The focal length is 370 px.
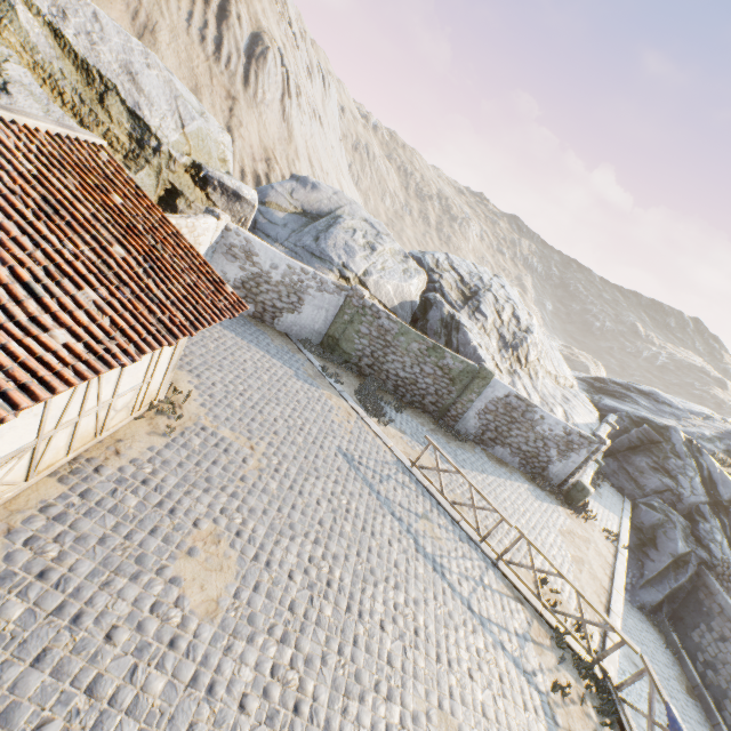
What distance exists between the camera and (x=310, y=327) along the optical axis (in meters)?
15.7

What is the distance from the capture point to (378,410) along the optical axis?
13828 millimetres

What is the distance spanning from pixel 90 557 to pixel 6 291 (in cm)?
394

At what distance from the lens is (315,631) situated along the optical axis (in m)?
6.25

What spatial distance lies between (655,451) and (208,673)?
26.2 metres

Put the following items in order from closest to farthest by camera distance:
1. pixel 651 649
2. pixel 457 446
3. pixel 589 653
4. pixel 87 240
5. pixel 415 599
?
1. pixel 87 240
2. pixel 415 599
3. pixel 589 653
4. pixel 457 446
5. pixel 651 649

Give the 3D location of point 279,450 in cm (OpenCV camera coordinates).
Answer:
(-223, 220, 946)

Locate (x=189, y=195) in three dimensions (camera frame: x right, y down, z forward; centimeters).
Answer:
(-657, -631, 1360)

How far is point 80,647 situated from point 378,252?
1678 centimetres

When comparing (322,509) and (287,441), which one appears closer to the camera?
(322,509)

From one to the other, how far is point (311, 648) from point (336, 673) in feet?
1.77

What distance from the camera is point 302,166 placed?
3669 centimetres

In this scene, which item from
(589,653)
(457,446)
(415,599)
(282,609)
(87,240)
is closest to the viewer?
(87,240)

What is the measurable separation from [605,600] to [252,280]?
16.5m

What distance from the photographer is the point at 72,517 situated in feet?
18.8

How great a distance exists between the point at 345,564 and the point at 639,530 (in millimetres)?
20098

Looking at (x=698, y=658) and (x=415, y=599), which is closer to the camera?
(x=415, y=599)

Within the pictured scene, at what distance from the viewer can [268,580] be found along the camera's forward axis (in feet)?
21.4

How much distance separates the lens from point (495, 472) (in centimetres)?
1514

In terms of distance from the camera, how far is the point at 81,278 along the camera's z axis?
4895 mm

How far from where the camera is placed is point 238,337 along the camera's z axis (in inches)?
522

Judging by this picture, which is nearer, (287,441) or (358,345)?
(287,441)

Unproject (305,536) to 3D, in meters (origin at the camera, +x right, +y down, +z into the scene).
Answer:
(-1.27, 3.61, 7.72)
